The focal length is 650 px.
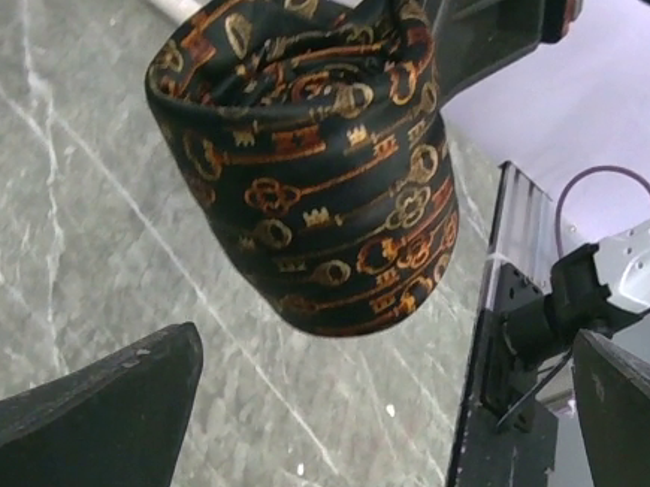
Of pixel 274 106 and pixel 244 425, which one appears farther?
pixel 244 425

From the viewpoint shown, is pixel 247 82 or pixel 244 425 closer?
pixel 247 82

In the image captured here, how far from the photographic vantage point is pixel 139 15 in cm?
58.4

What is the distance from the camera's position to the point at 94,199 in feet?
1.555

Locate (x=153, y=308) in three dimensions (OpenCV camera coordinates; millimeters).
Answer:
(-116, 45, 459)

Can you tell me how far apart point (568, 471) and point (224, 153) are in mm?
622

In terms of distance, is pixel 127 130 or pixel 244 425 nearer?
pixel 244 425

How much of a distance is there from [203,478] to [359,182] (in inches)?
13.37

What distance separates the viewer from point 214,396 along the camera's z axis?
45.4 cm

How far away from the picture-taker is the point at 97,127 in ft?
1.654

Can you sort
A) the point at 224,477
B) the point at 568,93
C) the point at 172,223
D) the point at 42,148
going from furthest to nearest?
the point at 568,93, the point at 172,223, the point at 42,148, the point at 224,477

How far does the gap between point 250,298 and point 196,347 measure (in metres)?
0.359

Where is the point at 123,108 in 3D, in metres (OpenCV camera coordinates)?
(-0.153, -0.104, 0.526)

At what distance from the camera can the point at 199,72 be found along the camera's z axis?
6.31 inches

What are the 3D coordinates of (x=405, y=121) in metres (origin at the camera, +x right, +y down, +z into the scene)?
(0.017, -0.026, 0.137)

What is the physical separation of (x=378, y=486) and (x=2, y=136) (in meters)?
0.365

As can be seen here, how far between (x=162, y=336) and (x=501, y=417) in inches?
21.20

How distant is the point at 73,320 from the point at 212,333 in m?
0.093

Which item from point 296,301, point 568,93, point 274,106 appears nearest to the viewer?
point 274,106

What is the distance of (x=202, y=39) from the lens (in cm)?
16.2

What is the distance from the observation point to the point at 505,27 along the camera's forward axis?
0.731 feet

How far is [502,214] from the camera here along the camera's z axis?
797 millimetres

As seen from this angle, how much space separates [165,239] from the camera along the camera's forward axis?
491 millimetres
